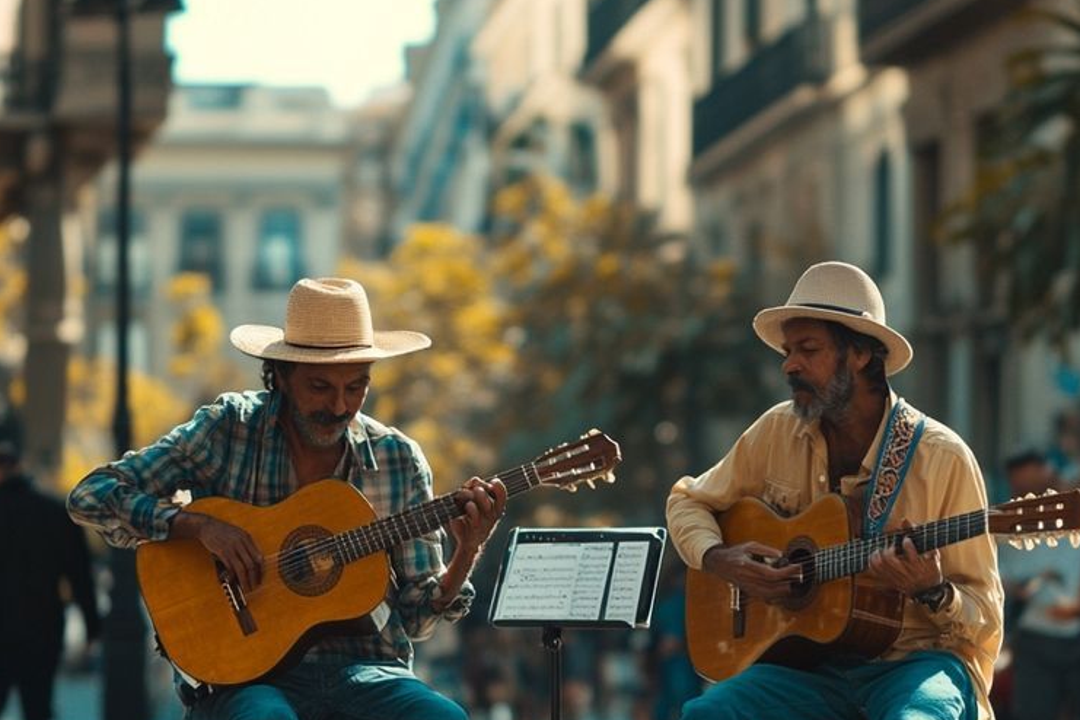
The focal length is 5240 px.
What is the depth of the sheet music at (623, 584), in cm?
1399.2
